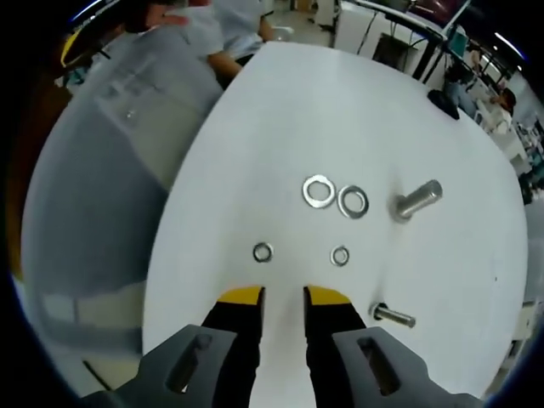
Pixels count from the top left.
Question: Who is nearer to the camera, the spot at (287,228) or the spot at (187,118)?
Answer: spot at (287,228)

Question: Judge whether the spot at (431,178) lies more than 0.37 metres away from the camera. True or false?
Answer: False

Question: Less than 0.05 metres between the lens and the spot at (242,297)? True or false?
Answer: False

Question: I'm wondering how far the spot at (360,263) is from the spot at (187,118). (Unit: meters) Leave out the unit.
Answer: 0.289

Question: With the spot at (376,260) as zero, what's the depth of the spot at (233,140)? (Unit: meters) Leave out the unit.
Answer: 0.048

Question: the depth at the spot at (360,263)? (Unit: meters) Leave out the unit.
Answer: 0.155

